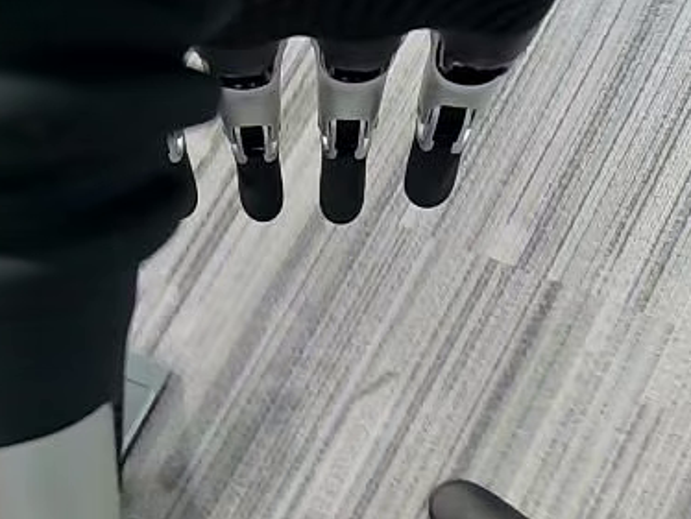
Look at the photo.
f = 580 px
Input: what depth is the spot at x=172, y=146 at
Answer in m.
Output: Approximately 0.075 meters
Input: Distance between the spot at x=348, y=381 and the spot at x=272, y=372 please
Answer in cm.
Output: Approximately 8.7 centimeters
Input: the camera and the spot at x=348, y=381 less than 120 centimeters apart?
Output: Yep
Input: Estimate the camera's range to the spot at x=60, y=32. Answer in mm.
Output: Approximately 56 millimeters
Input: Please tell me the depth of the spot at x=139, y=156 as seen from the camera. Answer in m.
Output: Approximately 0.068 meters
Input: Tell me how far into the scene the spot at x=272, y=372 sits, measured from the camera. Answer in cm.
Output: Approximately 63.7 centimeters
